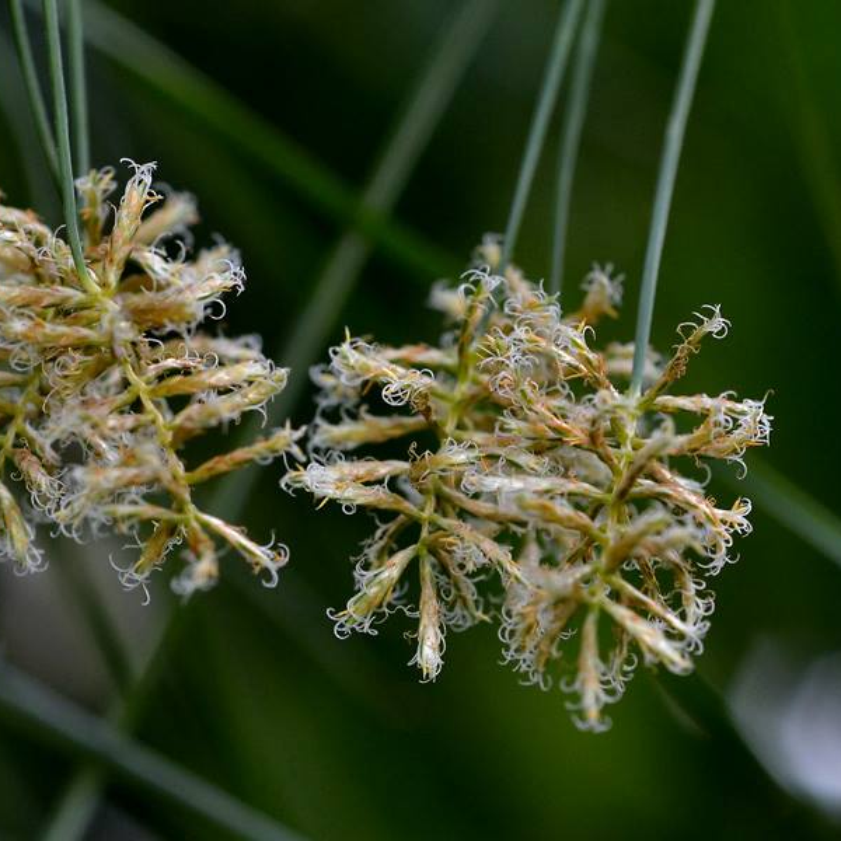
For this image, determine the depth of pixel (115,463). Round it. The depth is 11 cm.
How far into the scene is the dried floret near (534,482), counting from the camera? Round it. It's roughly 11 cm from the lens.
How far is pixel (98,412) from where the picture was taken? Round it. Depth: 11 cm.
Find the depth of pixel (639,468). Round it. Maybe 11 cm.
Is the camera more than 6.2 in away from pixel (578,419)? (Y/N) N
